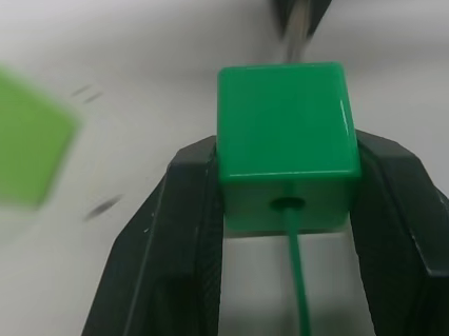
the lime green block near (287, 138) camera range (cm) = 8.2
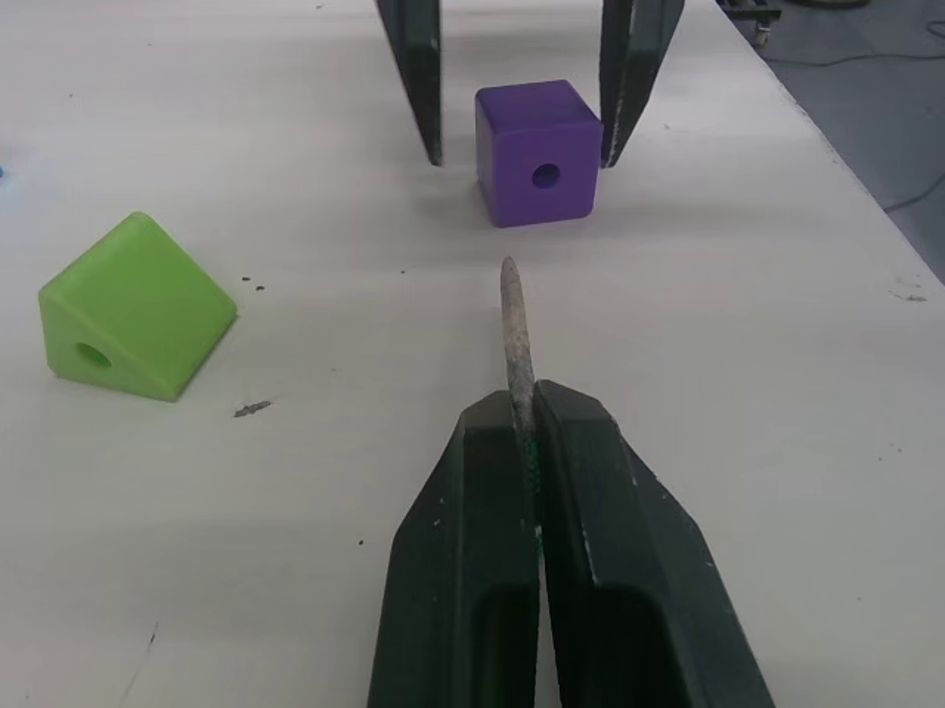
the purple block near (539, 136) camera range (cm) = 14.7
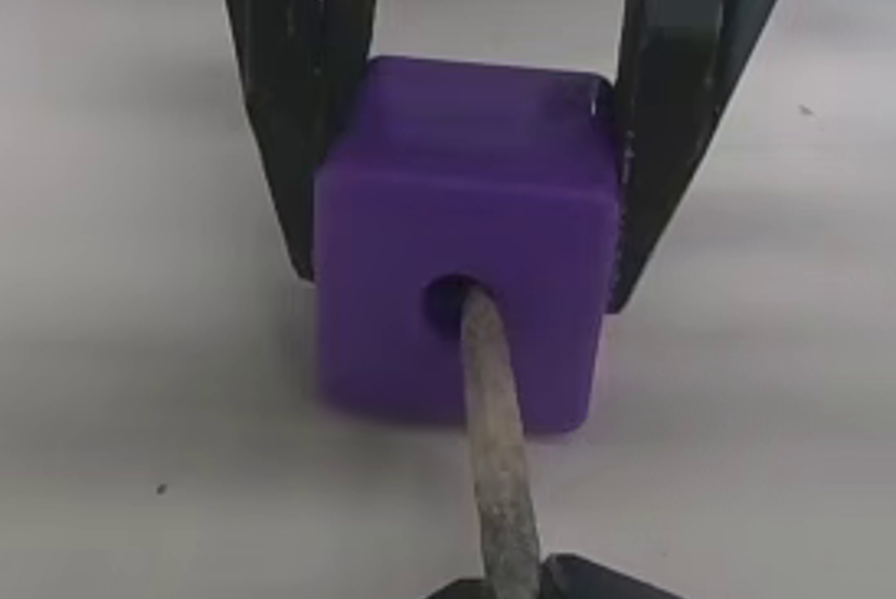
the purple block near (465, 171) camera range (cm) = 12.3
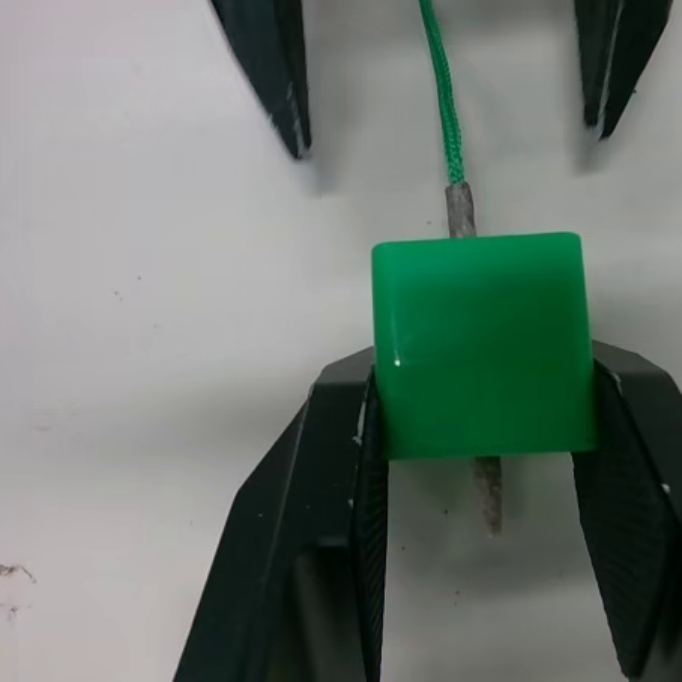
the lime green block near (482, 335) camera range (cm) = 7.8
